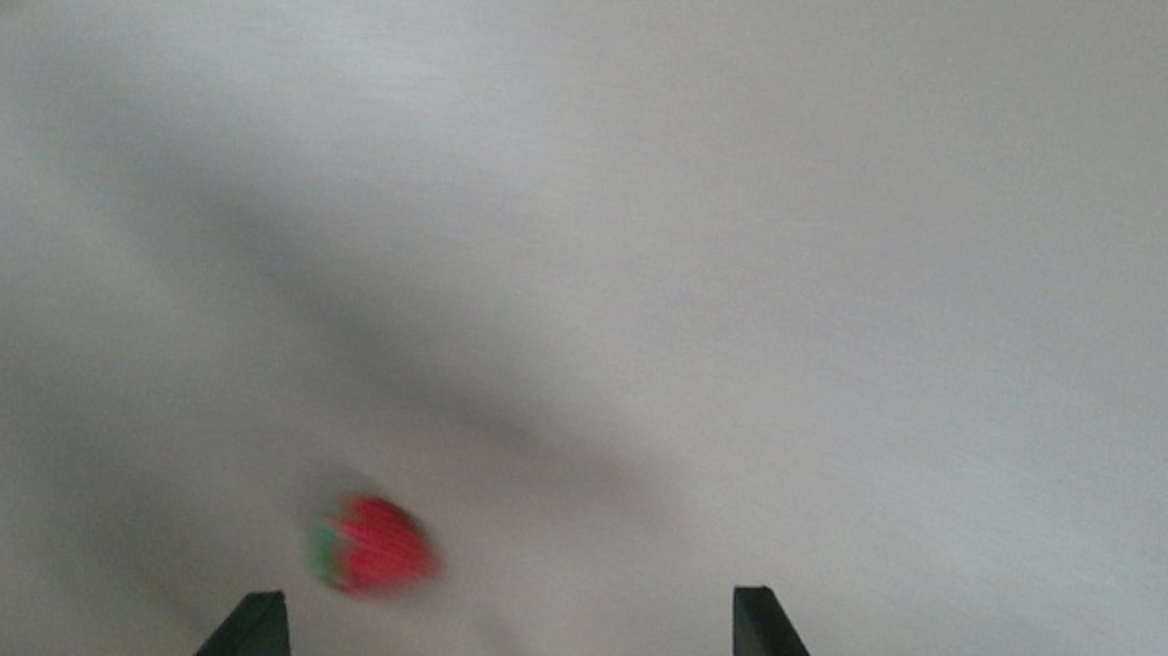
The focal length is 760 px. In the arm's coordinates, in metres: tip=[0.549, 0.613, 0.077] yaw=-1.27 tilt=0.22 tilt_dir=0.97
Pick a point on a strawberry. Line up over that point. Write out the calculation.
Strawberry: pixel (376, 544)
Going straight down, the gripper lands at: (558, 530)
Offset right in the image: about -0.057 m
Offset up in the image: about -0.003 m
Image right, in the arm's axes = (cos(yaw), sin(yaw)) = (cos(-1.27), sin(-1.27)) = (0.296, -0.955)
Image up, in the arm's axes = (-sin(yaw), cos(yaw)) = (0.955, 0.296)
Move = offset right * image right + offset up * image up = -0.057 * (0.296, -0.955) + (-0.003) * (0.955, 0.296) = (-0.020, 0.054) m
New position = tip + move = (0.549, 0.613) + (-0.020, 0.054) = (0.529, 0.667) m
Length of the move = sqrt((-0.020)^2 + 0.054^2) = 0.058 m
Lined up before moving (within 0.02 m)? 0.058 >= 0.02, so no
